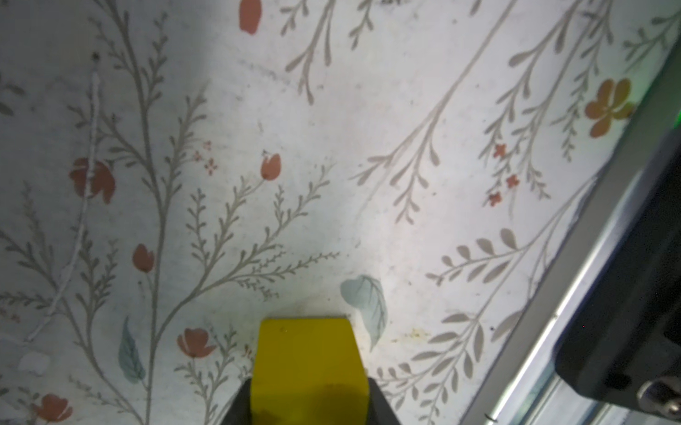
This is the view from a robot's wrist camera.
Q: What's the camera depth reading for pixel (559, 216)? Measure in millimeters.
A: 109 mm
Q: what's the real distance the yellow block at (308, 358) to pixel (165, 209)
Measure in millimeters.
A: 58 mm
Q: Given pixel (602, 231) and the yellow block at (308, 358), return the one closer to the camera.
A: the yellow block at (308, 358)
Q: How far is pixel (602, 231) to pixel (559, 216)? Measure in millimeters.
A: 17 mm
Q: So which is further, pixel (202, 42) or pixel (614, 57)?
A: pixel (614, 57)
